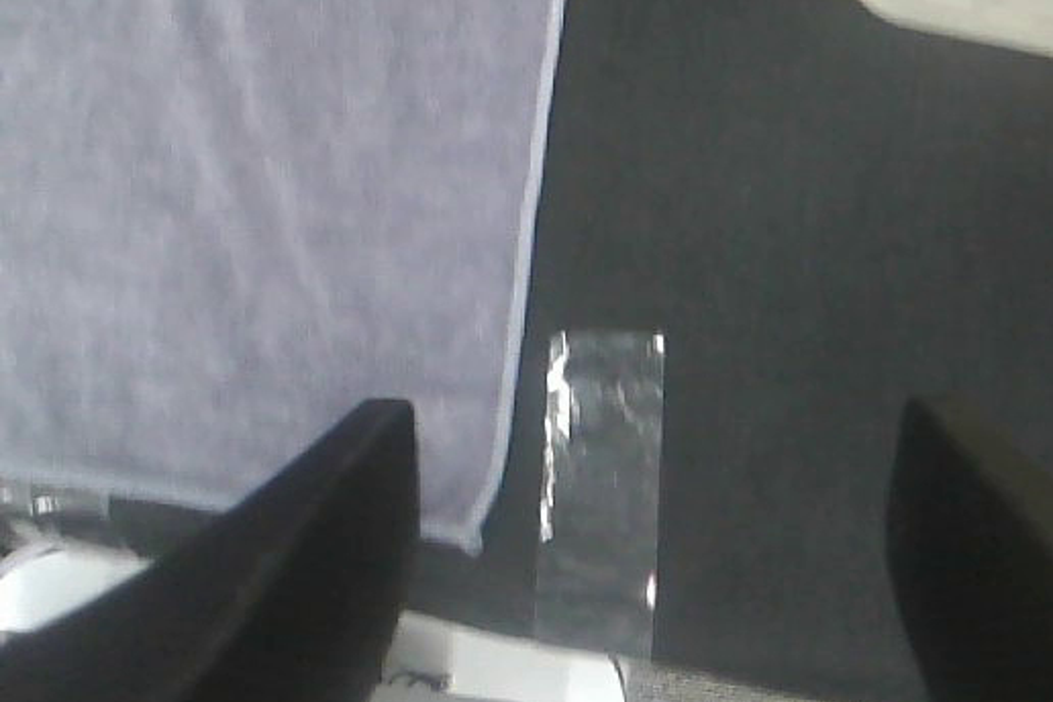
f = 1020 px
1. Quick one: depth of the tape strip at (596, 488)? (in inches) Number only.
15.3
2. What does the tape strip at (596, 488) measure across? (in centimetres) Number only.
4.4
